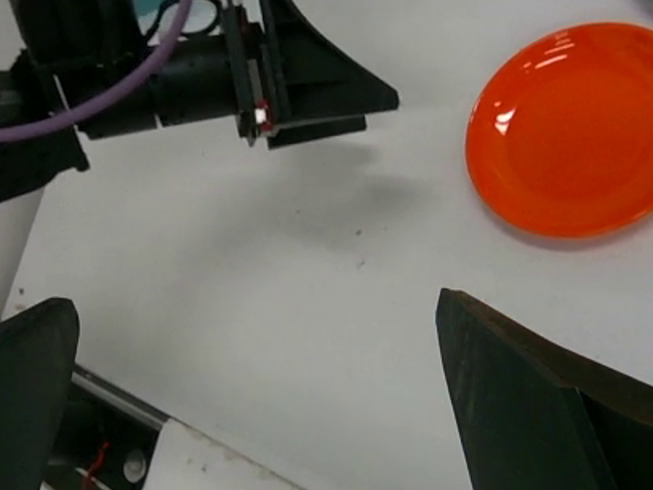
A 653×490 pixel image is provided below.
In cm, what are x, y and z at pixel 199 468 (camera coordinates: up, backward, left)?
(-19.7, -55.7, 11.3)

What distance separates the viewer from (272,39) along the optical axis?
367 mm

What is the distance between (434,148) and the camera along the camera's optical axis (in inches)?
19.83

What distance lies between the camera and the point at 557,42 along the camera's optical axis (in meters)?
0.45

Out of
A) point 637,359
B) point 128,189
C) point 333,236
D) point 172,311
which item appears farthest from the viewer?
point 128,189

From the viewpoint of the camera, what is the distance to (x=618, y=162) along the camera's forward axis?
0.42 m

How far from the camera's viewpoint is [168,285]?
0.65m

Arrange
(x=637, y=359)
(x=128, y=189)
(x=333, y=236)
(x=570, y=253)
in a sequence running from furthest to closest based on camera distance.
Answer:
(x=128, y=189), (x=333, y=236), (x=570, y=253), (x=637, y=359)

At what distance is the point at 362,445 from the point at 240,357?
0.475 ft

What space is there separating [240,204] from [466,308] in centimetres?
49.9

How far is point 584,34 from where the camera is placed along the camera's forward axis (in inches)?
17.40

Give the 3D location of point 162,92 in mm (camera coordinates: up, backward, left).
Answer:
(98, -396, 105)

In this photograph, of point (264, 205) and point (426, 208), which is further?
point (264, 205)

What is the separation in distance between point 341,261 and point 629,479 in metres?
0.46

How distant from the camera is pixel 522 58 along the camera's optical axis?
1.516ft

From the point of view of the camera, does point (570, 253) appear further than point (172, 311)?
No

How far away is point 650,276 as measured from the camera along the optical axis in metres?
0.40

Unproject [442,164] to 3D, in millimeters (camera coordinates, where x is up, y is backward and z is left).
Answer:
(63, -496, -89)

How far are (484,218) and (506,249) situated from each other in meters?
0.03

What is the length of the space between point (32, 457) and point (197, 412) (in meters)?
0.48

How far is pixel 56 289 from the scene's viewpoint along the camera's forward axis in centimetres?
77.0

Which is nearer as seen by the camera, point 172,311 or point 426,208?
point 426,208

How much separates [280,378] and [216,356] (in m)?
0.08
